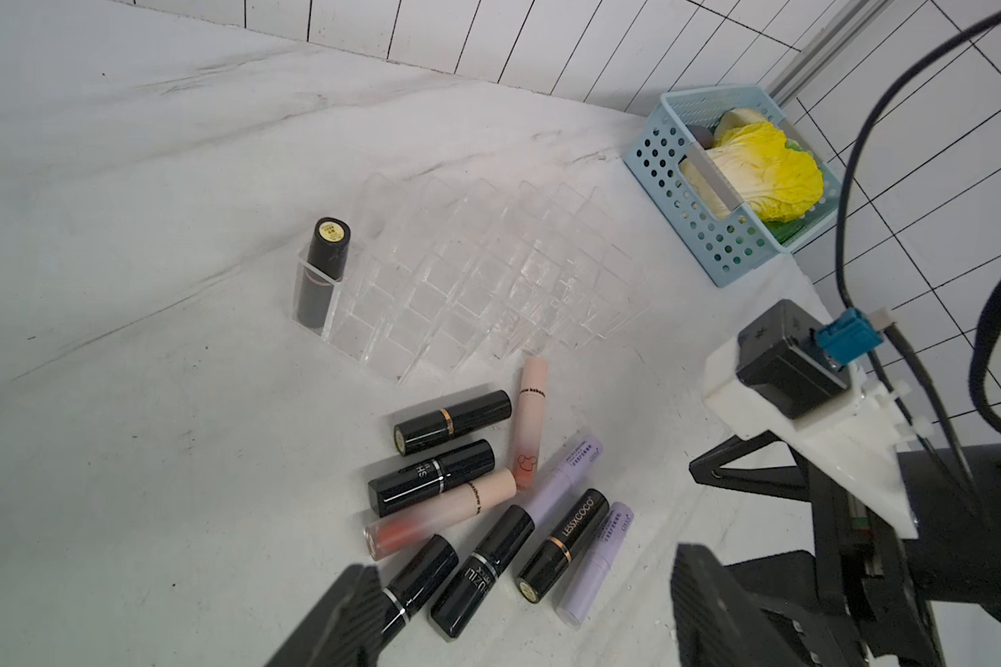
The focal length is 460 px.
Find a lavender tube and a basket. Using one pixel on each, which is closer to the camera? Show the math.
Lavender tube: pixel (598, 559), depth: about 29.8 cm
Basket: pixel (730, 243), depth: about 48.9 cm
Depths: 29.8 < 48.9
Closer to the camera: lavender tube
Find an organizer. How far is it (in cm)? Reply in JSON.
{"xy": [489, 272], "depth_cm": 38.3}
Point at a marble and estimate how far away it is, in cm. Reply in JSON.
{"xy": [103, 456], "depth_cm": 22.0}
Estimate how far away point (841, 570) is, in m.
0.184
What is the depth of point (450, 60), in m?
0.500
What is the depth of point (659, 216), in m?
0.536
